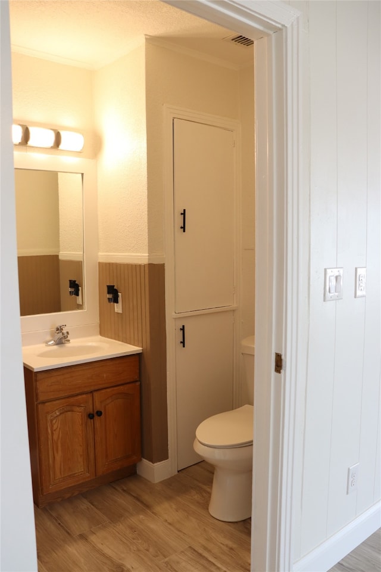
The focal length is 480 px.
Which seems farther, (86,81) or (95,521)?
(86,81)

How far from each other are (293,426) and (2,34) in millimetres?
1514

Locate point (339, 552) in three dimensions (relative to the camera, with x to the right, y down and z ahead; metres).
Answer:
(0.64, 1.15, 2.08)

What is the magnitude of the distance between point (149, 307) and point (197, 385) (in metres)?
0.65

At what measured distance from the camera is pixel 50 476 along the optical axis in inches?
99.2

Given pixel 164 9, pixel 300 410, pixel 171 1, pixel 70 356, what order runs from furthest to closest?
1. pixel 70 356
2. pixel 164 9
3. pixel 300 410
4. pixel 171 1

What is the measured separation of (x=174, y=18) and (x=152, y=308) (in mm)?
1521

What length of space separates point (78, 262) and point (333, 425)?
6.13 ft

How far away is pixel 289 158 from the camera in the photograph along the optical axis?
169cm

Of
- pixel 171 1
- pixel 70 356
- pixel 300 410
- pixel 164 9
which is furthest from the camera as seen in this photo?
pixel 70 356

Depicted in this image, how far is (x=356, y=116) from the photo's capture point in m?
1.99

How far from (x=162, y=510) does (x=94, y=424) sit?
582 millimetres

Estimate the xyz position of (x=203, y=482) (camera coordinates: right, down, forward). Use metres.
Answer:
(0.08, 1.16, 2.85)

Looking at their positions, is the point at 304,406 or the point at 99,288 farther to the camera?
the point at 99,288

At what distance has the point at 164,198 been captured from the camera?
2.81 m

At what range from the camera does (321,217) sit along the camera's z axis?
6.09 feet

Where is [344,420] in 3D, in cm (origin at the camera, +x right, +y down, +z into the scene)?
(66, 57, 205)

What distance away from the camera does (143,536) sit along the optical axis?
232 cm

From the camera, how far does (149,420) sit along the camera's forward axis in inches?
111

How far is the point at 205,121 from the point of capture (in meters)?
3.00

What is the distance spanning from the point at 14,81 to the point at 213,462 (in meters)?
2.35

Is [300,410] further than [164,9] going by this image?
No

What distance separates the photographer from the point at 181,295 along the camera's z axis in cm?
295
